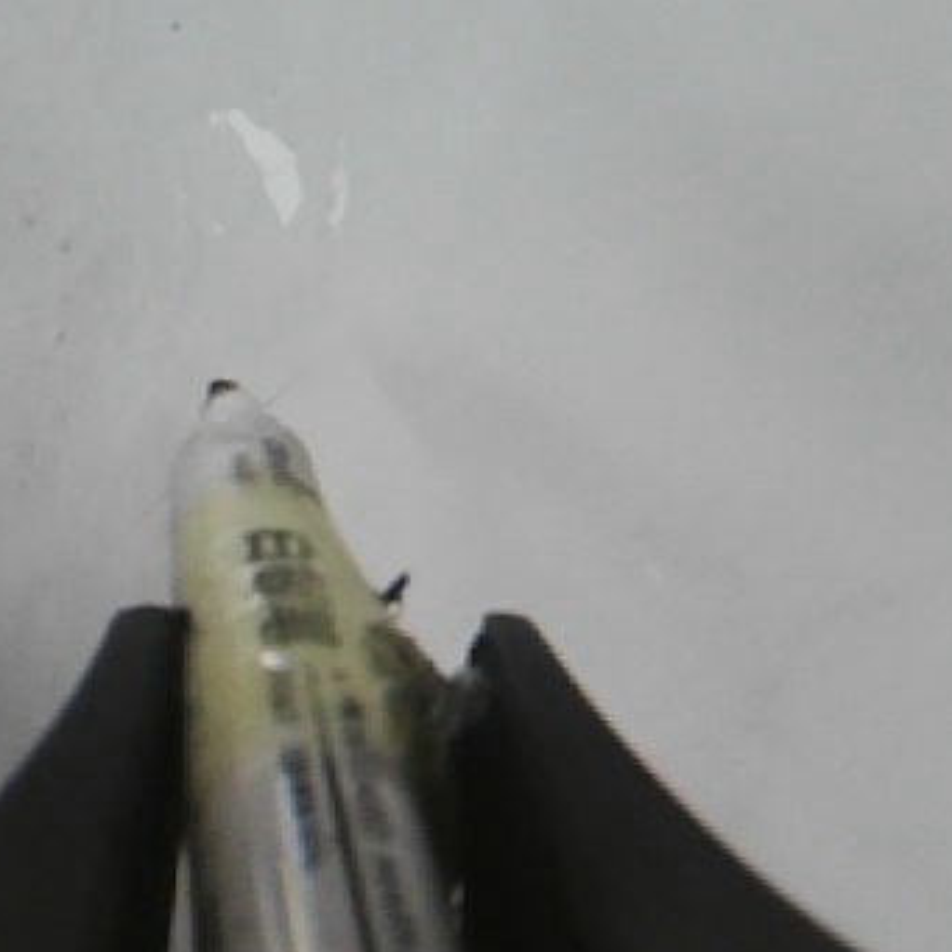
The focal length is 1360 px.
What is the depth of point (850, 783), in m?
0.178
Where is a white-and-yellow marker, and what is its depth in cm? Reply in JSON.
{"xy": [325, 908], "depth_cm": 7.5}
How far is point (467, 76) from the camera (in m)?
0.216
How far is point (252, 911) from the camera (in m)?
0.077
